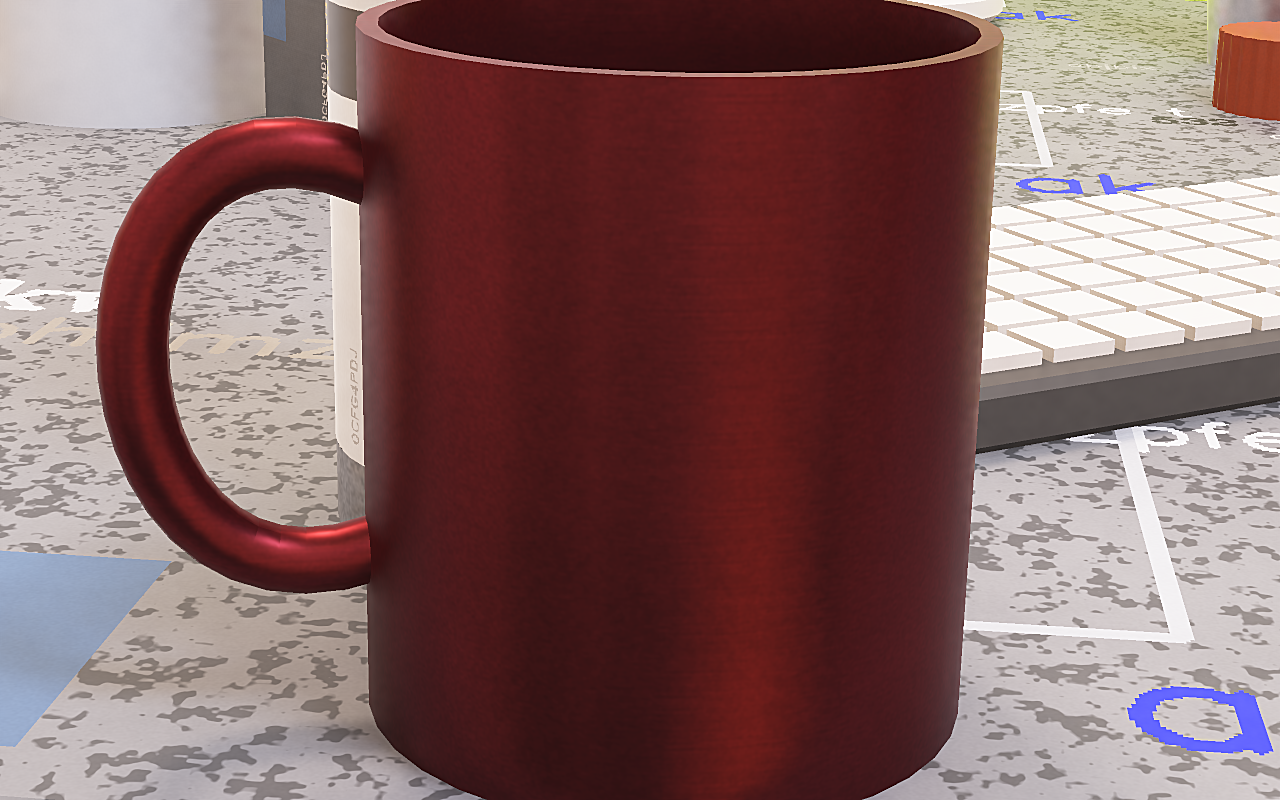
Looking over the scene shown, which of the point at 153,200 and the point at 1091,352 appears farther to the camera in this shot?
the point at 1091,352

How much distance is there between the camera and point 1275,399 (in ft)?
1.588

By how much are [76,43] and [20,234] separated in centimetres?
15.4

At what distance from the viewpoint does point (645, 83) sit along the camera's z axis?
0.270m

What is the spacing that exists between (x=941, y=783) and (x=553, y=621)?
2.46 inches

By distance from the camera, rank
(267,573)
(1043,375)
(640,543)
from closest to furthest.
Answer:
(640,543) < (267,573) < (1043,375)

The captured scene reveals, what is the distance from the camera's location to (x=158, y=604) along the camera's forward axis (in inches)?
14.53

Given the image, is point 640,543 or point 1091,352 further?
point 1091,352

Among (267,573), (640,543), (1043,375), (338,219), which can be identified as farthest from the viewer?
(1043,375)

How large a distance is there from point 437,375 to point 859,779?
8.0 cm

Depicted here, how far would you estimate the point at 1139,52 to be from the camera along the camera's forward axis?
3.119 ft

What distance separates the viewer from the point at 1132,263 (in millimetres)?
531

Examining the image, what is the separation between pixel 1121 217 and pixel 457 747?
1.057 ft

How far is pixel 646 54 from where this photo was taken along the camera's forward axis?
1.162ft

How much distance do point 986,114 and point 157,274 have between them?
0.114 metres

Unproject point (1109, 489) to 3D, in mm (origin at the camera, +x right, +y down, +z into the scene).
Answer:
(90, 17, 431)

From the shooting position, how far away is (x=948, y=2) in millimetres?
987

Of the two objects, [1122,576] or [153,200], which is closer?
[153,200]

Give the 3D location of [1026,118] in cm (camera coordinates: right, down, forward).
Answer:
(13.8, -10.0, 80.0)

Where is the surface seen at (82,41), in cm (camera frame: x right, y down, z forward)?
(-18.5, -11.9, 74.2)

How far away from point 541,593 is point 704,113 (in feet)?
0.221

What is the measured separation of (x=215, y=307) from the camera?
1.779ft

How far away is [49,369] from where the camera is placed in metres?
0.492
